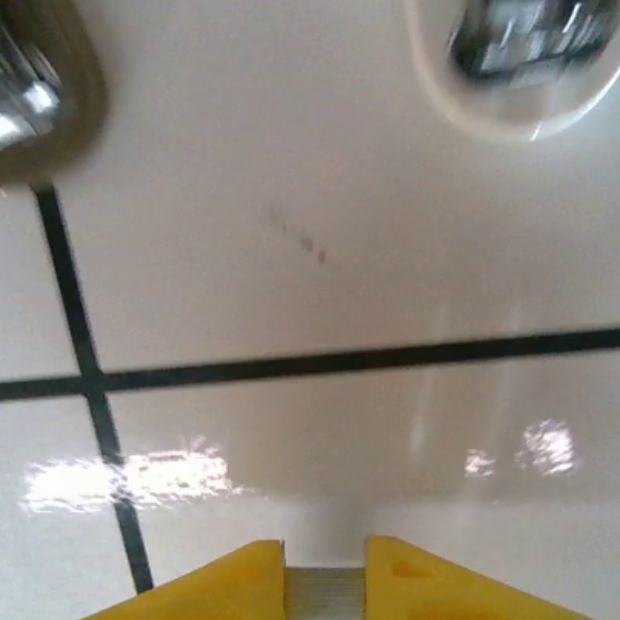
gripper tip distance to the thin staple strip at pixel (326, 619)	6 mm
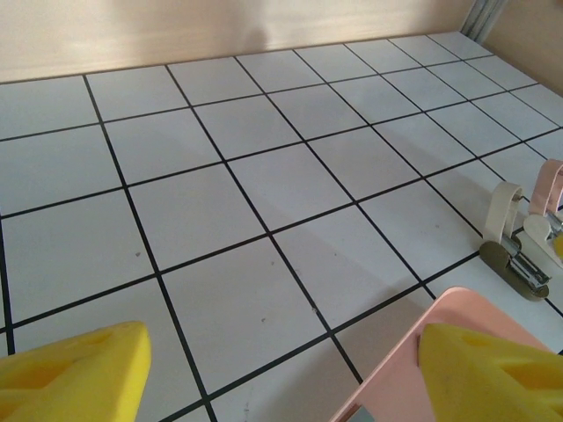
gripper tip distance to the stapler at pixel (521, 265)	303 mm
